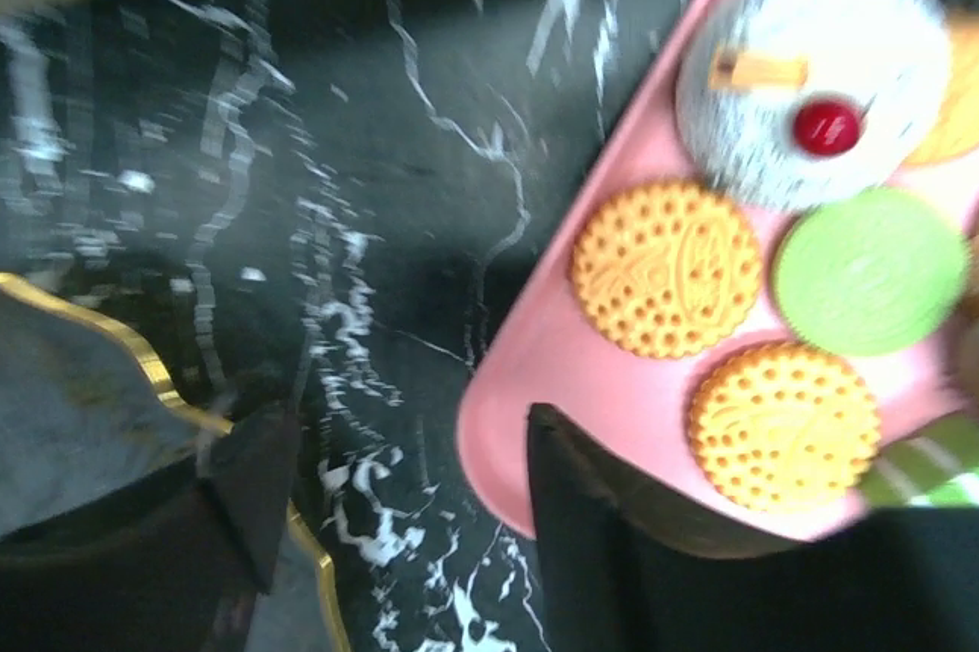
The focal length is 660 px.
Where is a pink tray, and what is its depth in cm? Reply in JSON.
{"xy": [541, 378], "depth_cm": 19.7}
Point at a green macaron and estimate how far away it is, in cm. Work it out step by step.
Pixel: (869, 269)
Edges: (797, 221), (937, 327)
Span in the image = sqrt((937 - 797)^2 + (327 - 221)^2) = 176 px
Real span: about 4.5 cm
Distance = focal length * real span / span in the image = 660 * 4.5 / 176 = 16.9 cm
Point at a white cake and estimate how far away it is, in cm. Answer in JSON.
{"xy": [814, 75], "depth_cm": 13.1}
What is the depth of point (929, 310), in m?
0.165
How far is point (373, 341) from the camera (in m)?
0.211
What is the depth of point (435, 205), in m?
0.195
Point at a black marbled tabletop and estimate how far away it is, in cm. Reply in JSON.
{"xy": [405, 196], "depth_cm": 19.6}
